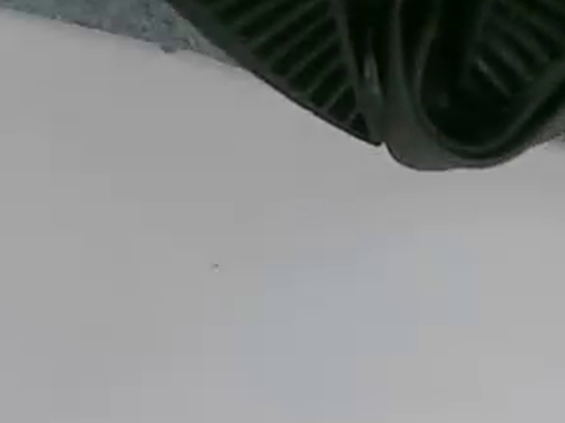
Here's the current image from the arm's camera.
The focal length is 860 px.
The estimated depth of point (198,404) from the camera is 36.0 cm.
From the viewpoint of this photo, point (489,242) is 42.3 cm away.
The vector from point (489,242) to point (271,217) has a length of 10.9 cm.
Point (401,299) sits 39.8 cm from the camera.
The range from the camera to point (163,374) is 37.0 cm.
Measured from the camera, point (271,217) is 43.2 cm away.
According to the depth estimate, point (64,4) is 48.1 cm from the camera.
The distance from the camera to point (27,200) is 43.3 cm.
